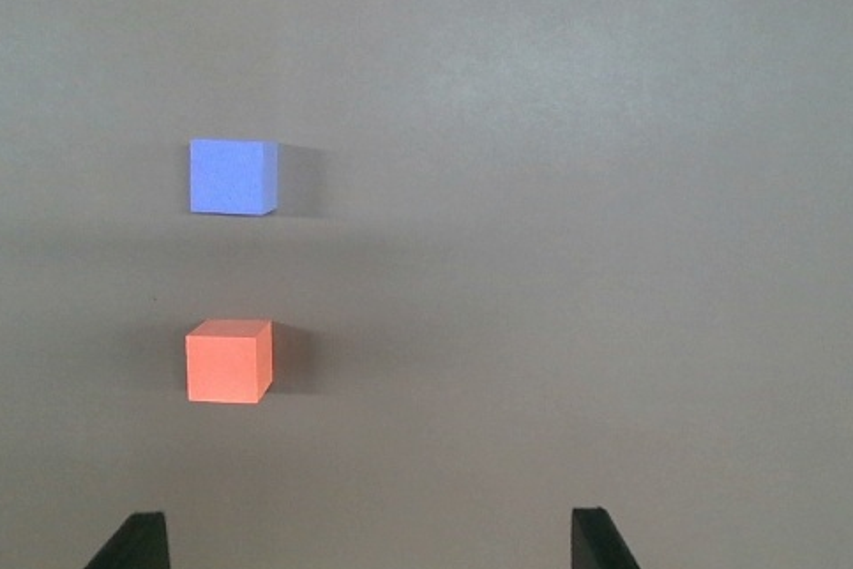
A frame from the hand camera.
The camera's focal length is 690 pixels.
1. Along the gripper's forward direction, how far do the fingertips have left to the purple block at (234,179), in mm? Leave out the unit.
411
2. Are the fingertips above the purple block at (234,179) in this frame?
no
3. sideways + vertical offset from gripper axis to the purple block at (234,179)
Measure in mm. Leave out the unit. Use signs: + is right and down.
[-135, -90]
